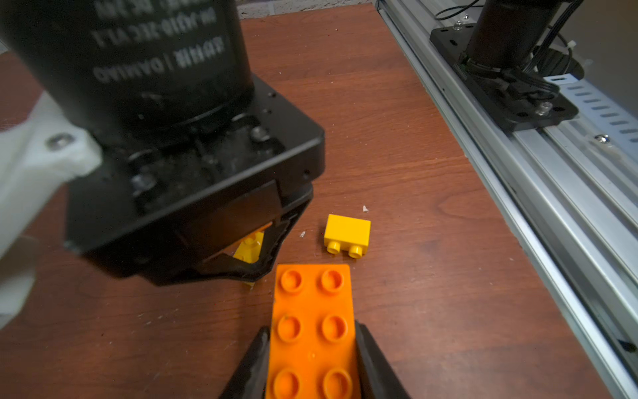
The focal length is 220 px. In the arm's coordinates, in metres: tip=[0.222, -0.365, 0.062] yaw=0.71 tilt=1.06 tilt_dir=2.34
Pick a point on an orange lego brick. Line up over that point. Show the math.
Orange lego brick: pixel (313, 341)
Where the gripper would land: (314, 332)
Offset right in the image ≈ 0.001 m
Offset up in the image ≈ -0.005 m
Image right, in the arm's axes = (cos(yaw), sin(yaw)) = (cos(0.71), sin(0.71)) = (0.758, 0.652)
Image up, in the arm's axes = (-sin(yaw), cos(yaw)) = (-0.652, 0.758)
Move = offset right × image right + offset up × image up = 0.001 × (0.758, 0.652) + (-0.005) × (-0.652, 0.758) = (0.004, -0.003) m
New position = tip + move = (0.222, -0.365) + (0.004, -0.003) = (0.226, -0.368) m
Distance to move = √(0.004² + (-0.003)²) = 0.005 m
Lined up before the move (within 0.02 m)? 0.005 < 0.02, so yes
